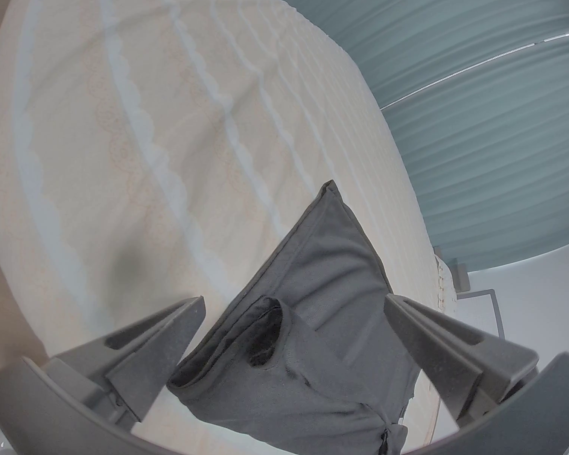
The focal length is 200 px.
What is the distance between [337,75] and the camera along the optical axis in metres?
0.485

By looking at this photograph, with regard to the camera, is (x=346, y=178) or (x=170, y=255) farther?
(x=346, y=178)

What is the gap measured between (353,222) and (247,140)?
0.192 m

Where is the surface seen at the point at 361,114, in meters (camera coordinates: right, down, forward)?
(0.246, -0.358, 0.533)

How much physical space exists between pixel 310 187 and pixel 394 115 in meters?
1.469

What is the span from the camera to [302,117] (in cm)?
25.8

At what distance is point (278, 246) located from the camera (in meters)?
0.180

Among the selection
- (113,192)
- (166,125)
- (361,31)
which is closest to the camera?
(113,192)

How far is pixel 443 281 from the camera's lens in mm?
1091

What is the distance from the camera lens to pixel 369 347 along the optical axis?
0.859 feet

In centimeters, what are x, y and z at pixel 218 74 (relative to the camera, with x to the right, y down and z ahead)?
(-7.0, -15.2, 15.6)

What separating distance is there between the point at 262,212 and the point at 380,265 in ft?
0.850

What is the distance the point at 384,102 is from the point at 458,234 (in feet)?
4.242

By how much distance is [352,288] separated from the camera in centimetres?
25.2

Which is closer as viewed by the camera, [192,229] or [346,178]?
[192,229]

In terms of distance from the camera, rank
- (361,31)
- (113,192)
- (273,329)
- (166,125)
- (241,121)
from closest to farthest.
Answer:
(113,192)
(166,125)
(273,329)
(241,121)
(361,31)

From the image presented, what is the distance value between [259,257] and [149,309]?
0.089 metres

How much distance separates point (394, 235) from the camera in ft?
1.551

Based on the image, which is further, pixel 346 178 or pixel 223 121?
pixel 346 178

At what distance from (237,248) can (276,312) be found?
2.38 inches

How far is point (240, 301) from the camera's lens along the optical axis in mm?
141

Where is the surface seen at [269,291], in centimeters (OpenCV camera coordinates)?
(-1.3, 5.3, 15.7)

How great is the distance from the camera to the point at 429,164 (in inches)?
48.30
